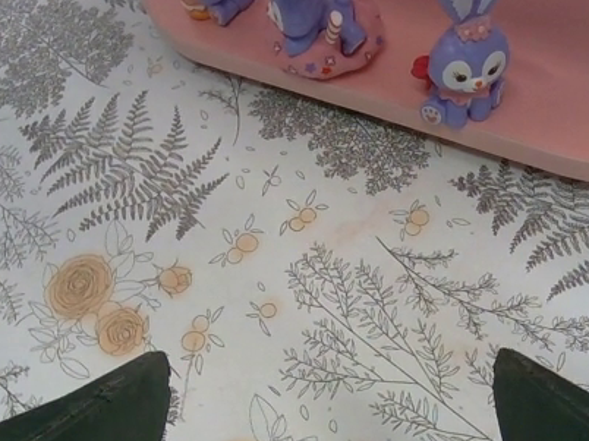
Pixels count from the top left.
Prompt: Hey, is the toy at (x=468, y=60) within 20 cm of your fingertips right now? Format: JSON
Response: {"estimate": true}

